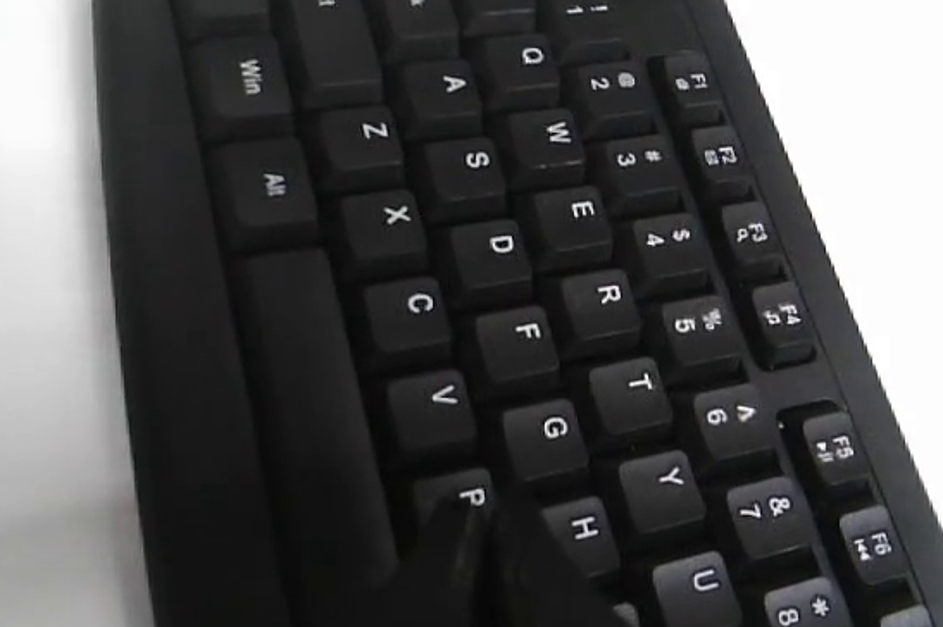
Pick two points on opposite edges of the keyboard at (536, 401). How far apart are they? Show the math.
True size ≈ 14.9 cm
Endpoints: (128, 401), (885, 401)
Size in the image = 885 − 128 = 757 px
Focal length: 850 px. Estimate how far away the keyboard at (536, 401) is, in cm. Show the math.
Distance = focal length × true size ÷ size in the image = 850 × 14.9 ÷ 757 = 16.7 cm
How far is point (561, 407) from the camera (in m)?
0.159
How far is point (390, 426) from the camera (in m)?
0.151
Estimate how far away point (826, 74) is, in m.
0.235
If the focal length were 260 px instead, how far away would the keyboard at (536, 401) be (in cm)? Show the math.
Distance = focal length × true size ÷ size in the image = 260 × 14.9 ÷ 757 = 5.1 cm
